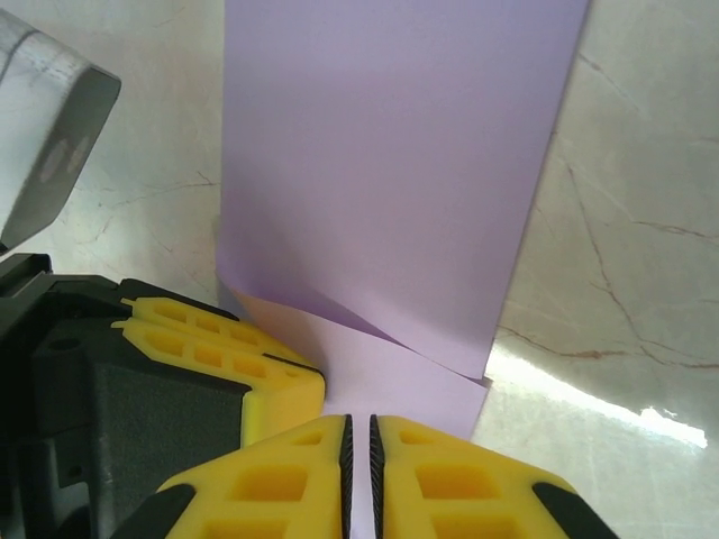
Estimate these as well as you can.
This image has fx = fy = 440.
Input: Which one is closer to the lens, point x=36, y=382 or point x=126, y=84, in this image?
Output: point x=36, y=382
Input: Q: distance between point x=453, y=24 and point x=36, y=382 (metres)? Digits only.
Output: 0.120
Input: Based on this photo, what's the distance between point x=602, y=345 and point x=126, y=84 (metres)? Digits only.
Output: 0.177
Input: Estimate the camera's range to point x=124, y=498. (Unit: metres) Digits only.
Output: 0.105
Input: Give me the range from the camera to point x=542, y=129. (Unit: metres) Digits only.
Output: 0.092
